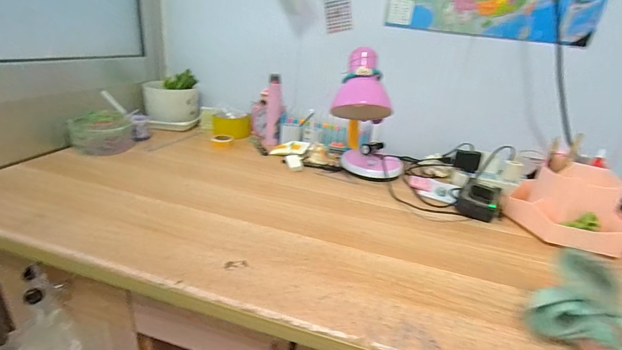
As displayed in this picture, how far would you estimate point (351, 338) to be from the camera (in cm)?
32.9

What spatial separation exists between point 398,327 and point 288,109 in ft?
2.069

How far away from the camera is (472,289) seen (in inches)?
16.21

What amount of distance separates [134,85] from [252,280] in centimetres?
84.6

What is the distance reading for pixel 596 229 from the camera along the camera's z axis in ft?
1.643

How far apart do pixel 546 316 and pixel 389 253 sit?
19.0cm

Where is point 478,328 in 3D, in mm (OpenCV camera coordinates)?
(188, 172, 355)

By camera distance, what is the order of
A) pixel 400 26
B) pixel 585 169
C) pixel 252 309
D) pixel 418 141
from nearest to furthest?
pixel 252 309, pixel 585 169, pixel 400 26, pixel 418 141

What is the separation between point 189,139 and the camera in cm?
83.0

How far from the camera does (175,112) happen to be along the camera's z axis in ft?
2.782

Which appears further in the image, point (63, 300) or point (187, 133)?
point (187, 133)

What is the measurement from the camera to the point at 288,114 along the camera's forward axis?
85.3cm

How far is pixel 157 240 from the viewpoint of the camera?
0.445 m

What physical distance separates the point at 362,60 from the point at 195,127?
0.545 m

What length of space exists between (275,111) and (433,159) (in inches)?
16.09

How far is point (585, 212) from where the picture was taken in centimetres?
51.0

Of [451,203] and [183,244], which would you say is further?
[451,203]

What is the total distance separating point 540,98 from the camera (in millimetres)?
709

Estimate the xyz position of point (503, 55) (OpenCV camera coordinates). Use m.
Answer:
(0.433, -0.268, 0.713)

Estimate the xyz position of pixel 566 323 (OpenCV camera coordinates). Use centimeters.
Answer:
(26.4, 15.4, 32.9)

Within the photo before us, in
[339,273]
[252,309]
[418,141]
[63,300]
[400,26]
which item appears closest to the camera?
[252,309]

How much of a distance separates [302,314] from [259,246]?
0.131 meters
